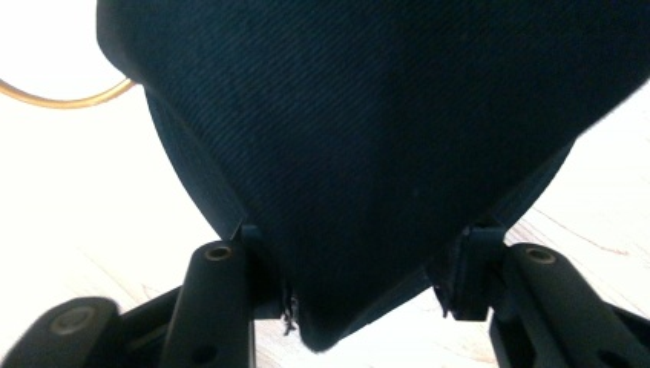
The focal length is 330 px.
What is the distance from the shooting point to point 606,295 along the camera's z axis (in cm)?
20.3

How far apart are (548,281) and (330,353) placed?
0.621 ft

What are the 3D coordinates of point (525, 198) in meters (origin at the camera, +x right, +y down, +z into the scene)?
(0.116, 0.009, 0.192)

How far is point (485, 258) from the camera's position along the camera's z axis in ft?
0.255

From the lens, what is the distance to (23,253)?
0.740ft

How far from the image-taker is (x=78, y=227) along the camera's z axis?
220mm

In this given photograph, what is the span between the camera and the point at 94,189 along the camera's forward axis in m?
0.215

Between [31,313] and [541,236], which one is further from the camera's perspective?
[31,313]

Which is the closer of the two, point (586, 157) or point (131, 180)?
point (586, 157)

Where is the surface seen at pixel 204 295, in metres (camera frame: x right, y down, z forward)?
(-0.023, 0.021, 0.063)

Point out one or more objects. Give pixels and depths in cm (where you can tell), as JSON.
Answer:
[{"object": "thin golden wire hoop", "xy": [60, 97]}, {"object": "dark navy twill fabric hat", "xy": [384, 154]}, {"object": "pale wooden table", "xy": [92, 200], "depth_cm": 21.6}]

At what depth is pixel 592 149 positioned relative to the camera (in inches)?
7.46

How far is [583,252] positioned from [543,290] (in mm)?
182

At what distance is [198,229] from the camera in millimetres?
214

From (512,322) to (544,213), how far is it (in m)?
0.156

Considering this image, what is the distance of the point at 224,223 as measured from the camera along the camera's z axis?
0.664 ft

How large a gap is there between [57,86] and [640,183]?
352 millimetres

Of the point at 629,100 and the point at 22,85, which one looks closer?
the point at 629,100
